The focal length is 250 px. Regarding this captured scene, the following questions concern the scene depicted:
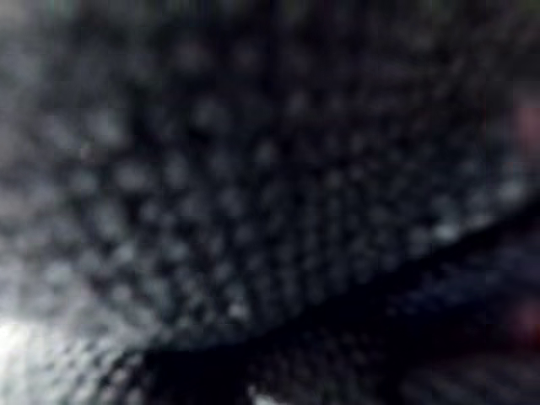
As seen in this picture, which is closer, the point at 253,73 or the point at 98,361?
the point at 253,73

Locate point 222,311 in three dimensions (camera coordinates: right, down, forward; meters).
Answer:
(-0.011, 0.027, 0.070)

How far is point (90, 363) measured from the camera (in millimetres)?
74

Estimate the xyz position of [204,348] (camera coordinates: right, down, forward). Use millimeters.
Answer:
(-19, 44, 82)

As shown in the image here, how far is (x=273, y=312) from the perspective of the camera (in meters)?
0.07

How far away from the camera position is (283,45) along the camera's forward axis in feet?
0.15

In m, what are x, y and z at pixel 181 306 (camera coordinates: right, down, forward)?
(-0.021, 0.025, 0.067)

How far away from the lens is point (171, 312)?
2.63 inches

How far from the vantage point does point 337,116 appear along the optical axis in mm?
54

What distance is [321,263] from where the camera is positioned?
0.07m

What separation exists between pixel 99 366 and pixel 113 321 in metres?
0.02

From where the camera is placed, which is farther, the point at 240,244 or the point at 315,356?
the point at 315,356

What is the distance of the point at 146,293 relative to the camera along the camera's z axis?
0.06 m

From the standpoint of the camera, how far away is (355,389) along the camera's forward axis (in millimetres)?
75

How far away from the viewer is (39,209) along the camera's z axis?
0.144ft

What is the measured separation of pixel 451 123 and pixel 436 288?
0.04 metres

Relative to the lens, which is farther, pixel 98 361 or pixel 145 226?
pixel 98 361

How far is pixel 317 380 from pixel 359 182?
0.06 metres

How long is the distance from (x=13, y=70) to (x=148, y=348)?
0.07 metres

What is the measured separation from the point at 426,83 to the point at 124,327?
0.310 ft

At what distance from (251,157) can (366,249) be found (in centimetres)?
4.1
